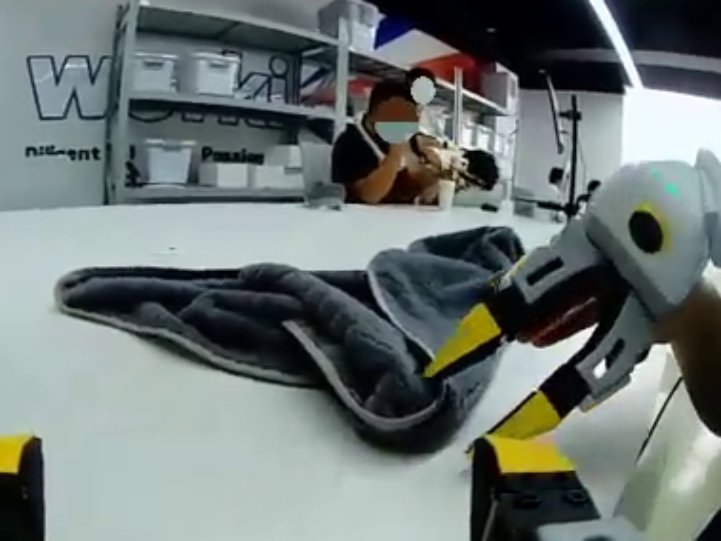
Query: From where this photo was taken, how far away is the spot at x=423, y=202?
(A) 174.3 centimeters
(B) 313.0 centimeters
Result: (A)
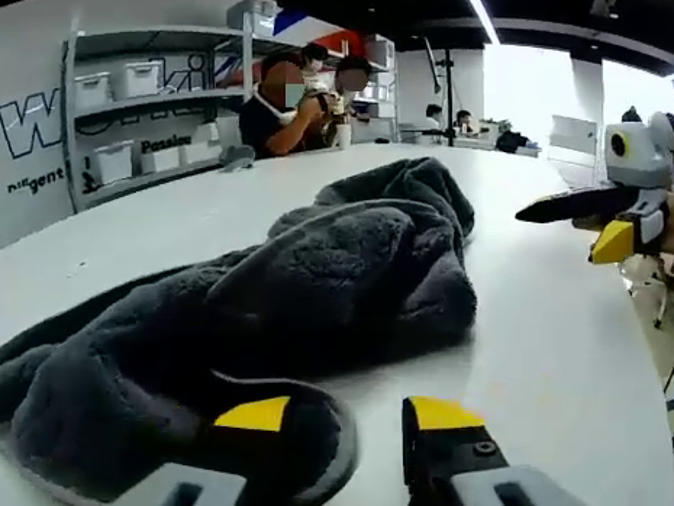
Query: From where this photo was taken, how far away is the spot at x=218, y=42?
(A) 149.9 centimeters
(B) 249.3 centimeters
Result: (B)
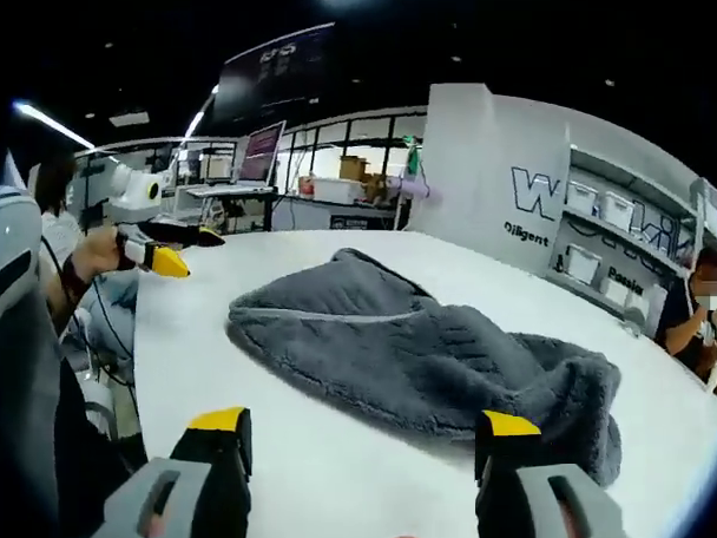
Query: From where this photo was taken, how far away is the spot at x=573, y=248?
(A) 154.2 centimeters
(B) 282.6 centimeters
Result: (A)
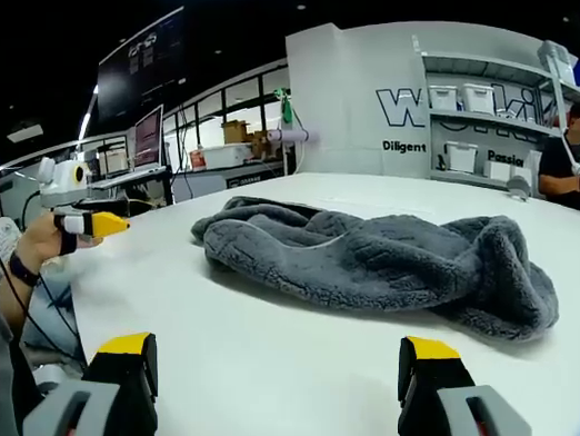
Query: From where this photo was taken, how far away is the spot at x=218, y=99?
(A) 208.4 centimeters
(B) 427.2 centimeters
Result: (B)
